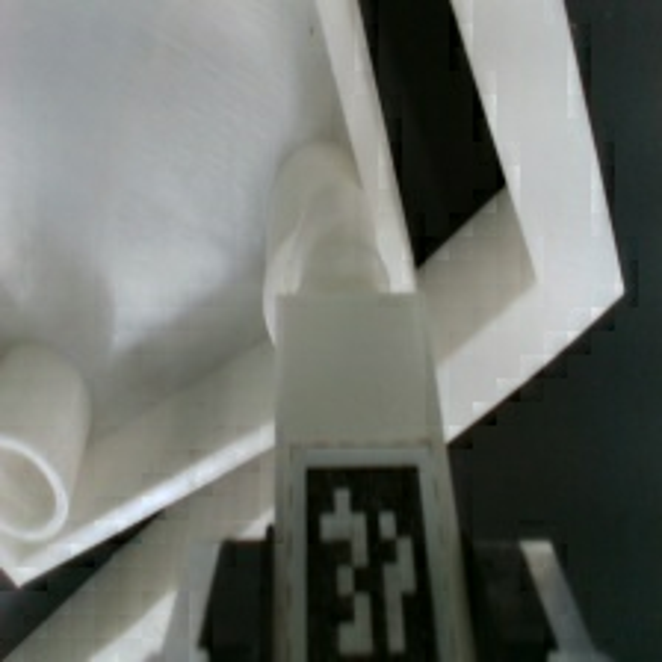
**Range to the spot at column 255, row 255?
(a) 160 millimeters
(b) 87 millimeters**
a

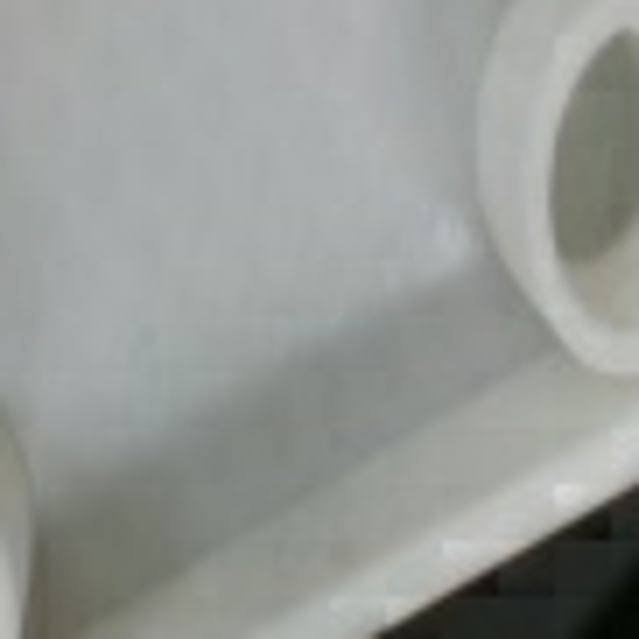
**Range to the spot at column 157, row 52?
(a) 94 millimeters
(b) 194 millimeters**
b

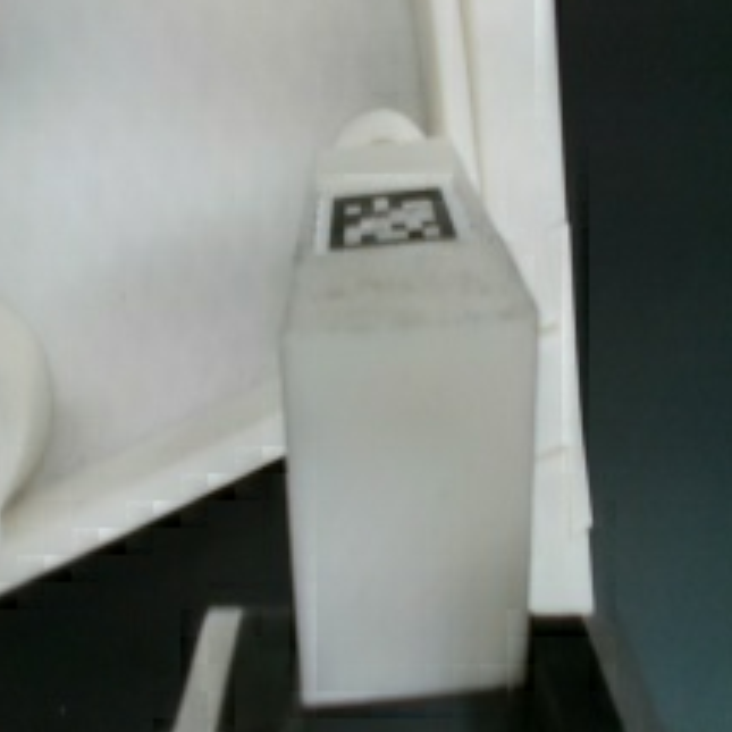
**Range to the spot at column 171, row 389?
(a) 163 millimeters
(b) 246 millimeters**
a

